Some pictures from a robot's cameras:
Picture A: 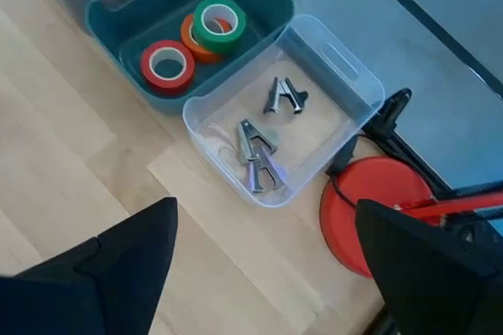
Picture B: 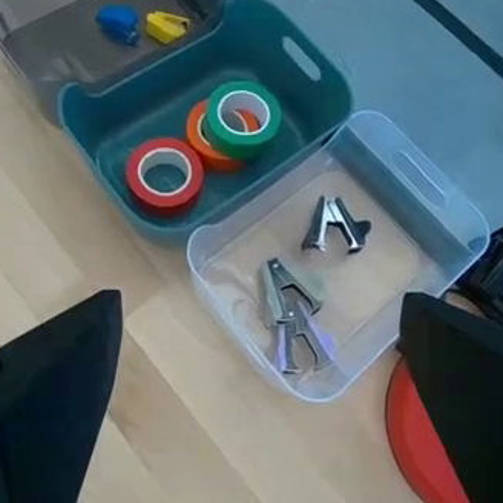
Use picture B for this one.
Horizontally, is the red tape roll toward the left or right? left
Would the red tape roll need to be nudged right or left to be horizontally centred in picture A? right
